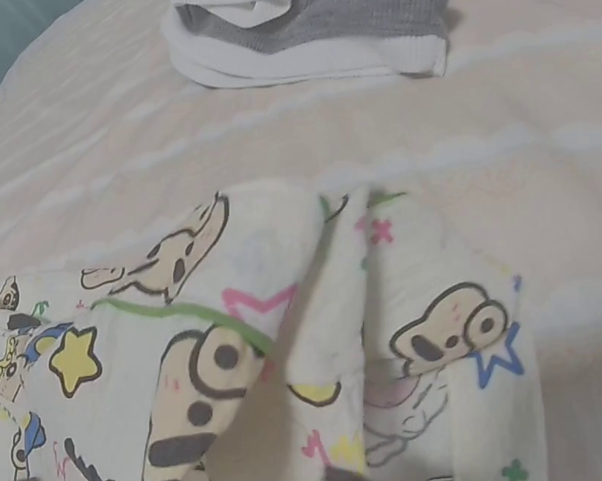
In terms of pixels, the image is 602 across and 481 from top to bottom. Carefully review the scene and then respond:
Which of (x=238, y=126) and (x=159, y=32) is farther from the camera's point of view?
(x=159, y=32)

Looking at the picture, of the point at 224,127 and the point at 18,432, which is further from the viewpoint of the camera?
the point at 224,127

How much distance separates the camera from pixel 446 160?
182 millimetres

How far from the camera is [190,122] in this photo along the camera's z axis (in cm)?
28.1

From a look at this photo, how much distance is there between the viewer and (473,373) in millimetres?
126

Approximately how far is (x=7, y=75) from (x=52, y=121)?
31.27 inches

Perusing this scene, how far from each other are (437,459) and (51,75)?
2.588 feet

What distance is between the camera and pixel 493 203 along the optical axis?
0.162 m

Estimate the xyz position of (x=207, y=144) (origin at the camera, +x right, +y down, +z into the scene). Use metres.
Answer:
(-0.061, -0.066, 0.255)

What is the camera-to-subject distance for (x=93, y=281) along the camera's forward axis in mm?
208

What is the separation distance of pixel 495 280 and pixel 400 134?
0.327 ft

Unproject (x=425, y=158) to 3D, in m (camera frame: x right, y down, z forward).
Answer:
(0.059, -0.038, 0.187)

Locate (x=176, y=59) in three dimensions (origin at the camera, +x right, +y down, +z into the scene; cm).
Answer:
(-10.2, -16.5, 31.9)

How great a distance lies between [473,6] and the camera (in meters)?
0.243

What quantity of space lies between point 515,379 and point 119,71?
48.5 cm

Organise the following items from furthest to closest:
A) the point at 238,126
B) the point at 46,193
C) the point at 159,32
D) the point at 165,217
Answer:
1. the point at 159,32
2. the point at 46,193
3. the point at 238,126
4. the point at 165,217

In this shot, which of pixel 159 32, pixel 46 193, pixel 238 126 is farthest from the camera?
pixel 159 32

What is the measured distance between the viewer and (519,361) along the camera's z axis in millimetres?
123

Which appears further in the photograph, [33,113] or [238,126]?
[33,113]

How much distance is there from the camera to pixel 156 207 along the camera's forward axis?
0.233 meters

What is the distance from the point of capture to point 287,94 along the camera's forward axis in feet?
0.835

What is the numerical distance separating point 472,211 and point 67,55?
2.556 ft

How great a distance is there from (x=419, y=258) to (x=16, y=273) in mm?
301
